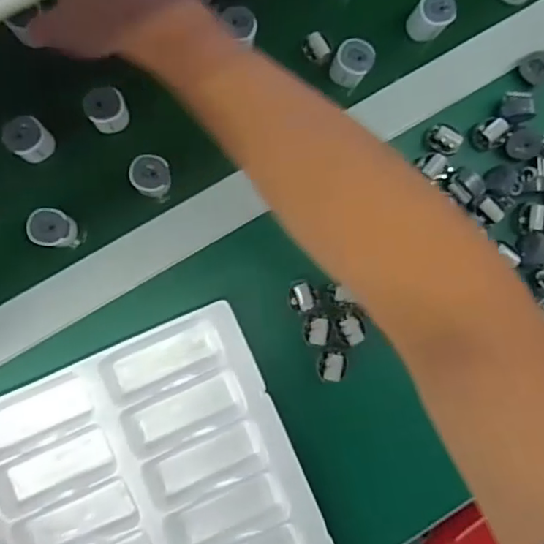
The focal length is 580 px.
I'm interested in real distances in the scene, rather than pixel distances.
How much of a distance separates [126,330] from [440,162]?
300 mm

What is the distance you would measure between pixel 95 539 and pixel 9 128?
0.32 m

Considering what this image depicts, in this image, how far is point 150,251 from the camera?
488 millimetres

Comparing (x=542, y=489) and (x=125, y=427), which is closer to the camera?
(x=542, y=489)

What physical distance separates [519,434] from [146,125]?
373mm

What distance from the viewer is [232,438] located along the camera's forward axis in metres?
0.49

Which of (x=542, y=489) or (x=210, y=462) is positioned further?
(x=210, y=462)

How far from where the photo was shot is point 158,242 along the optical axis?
1.601 feet

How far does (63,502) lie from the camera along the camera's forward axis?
1.493 ft

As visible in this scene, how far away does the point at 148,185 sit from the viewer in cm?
45.8

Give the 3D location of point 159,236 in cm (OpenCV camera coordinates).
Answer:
(-9.5, -3.0, 48.7)

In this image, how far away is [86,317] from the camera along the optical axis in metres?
0.49

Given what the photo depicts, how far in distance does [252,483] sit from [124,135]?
31.4 centimetres

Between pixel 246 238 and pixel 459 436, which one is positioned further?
pixel 246 238

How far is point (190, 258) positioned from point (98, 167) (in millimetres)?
116

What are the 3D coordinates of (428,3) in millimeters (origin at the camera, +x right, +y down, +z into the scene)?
(131, -226, 485)

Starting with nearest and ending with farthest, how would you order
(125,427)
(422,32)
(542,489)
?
(542,489) → (125,427) → (422,32)

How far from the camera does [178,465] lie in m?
0.49

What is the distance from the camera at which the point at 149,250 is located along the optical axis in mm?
488

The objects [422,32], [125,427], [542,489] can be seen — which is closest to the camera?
[542,489]

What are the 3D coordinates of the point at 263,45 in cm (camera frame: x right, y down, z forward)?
(-0.8, -21.1, 53.4)

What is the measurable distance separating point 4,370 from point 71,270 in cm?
9.5

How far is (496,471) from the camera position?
0.26 m
